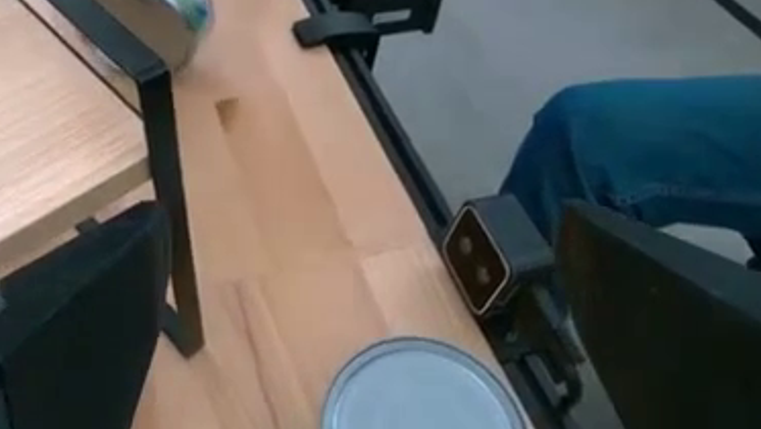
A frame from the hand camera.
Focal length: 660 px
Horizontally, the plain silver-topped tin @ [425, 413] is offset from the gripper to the right.
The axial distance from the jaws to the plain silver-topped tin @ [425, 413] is 4.8 in.
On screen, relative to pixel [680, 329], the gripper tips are higher.
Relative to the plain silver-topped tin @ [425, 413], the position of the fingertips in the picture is higher.
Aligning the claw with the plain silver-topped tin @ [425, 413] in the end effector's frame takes 1.8 in to the right and 6.0 in down.
